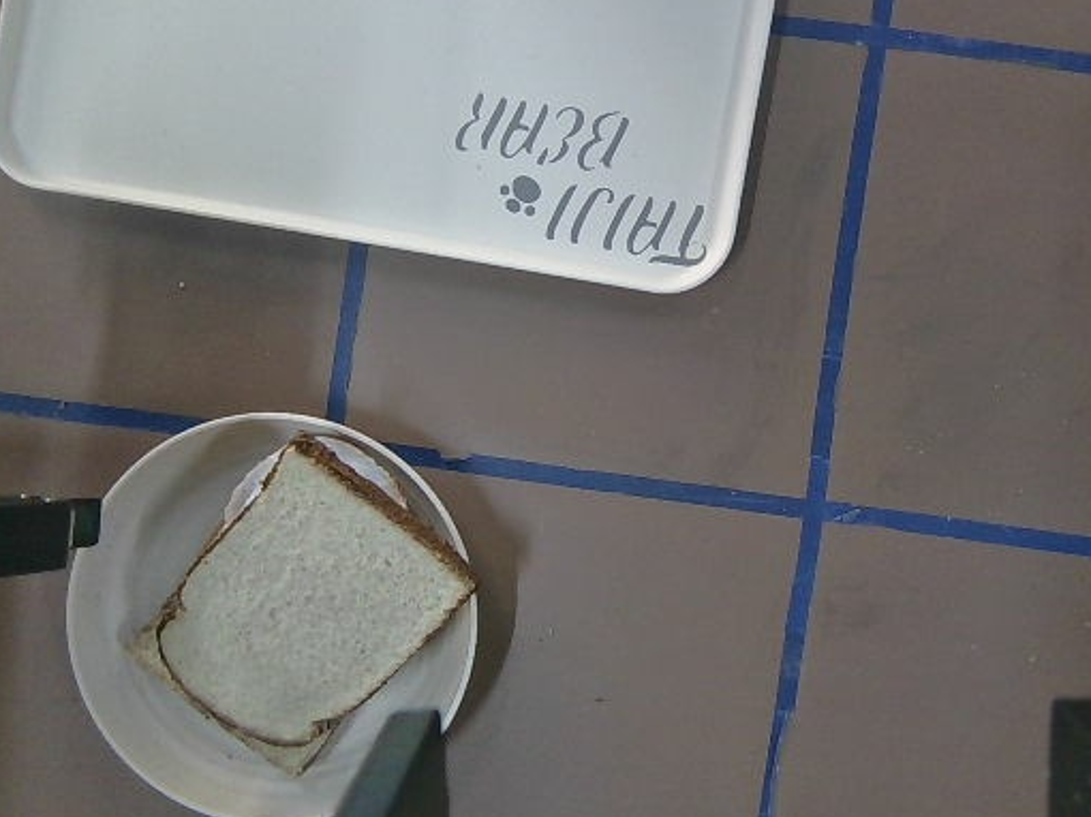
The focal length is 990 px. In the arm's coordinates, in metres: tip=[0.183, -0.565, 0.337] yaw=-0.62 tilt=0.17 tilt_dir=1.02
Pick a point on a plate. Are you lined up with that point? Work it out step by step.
Plate: at (161, 512)
Where the gripper would land: (704, 523)
Gap right in the image ≈ -0.270 m
Gap up in the image ≈ 0.013 m
Image right, in the arm's axes = (cos(yaw), sin(yaw)) = (cos(-0.62), sin(-0.62)) = (0.814, -0.581)
Image up, in the arm's axes = (-sin(yaw), cos(yaw)) = (0.581, 0.814)
Move = gap right × image right + gap up × image up = -0.270 × (0.814, -0.581) + 0.013 × (0.581, 0.814) = (-0.212, 0.167) m
New position = tip + move = (0.183, -0.565) + (-0.212, 0.167) = (-0.029, -0.398) m
Length of the move = √((-0.212)² + 0.167²) = 0.270 m
Lined up (within 0.02 m)? 0.270 ≥ 0.02, so no
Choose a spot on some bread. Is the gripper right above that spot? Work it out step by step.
Bread: at (313, 593)
Where the gripper would land: (704, 523)
Gap right in the image ≈ -0.183 m
Gap up in the image ≈ -0.025 m
Image right, in the arm's axes = (cos(yaw), sin(yaw)) = (cos(-0.62), sin(-0.62)) = (0.814, -0.581)
Image up, in the arm's axes = (-sin(yaw), cos(yaw)) = (0.581, 0.814)
Move = gap right × image right + gap up × image up = -0.183 × (0.814, -0.581) + (-0.025) × (0.581, 0.814) = (-0.163, 0.086) m
New position = tip + move = (0.183, -0.565) + (-0.163, 0.086) = (0.020, -0.479) m
Length of the move = √((-0.163)² + 0.086²) = 0.184 m
Lined up (within 0.02 m)? 0.184 ≥ 0.02, so no
